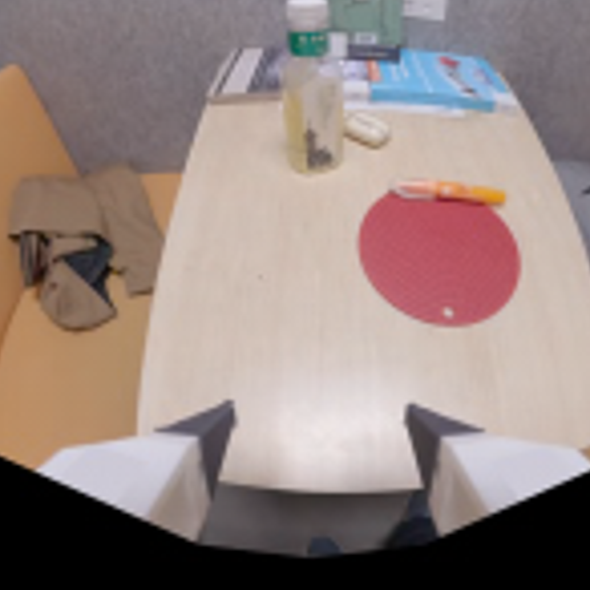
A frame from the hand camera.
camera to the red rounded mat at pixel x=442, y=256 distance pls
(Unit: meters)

about 0.322 meters

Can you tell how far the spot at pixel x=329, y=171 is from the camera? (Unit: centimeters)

about 39.3 centimeters

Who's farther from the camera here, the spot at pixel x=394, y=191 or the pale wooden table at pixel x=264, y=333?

the spot at pixel x=394, y=191

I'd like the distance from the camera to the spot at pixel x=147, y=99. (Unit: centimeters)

about 66.2 centimeters

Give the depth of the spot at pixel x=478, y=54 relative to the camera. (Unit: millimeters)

about 498 millimeters

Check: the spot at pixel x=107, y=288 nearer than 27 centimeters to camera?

nope

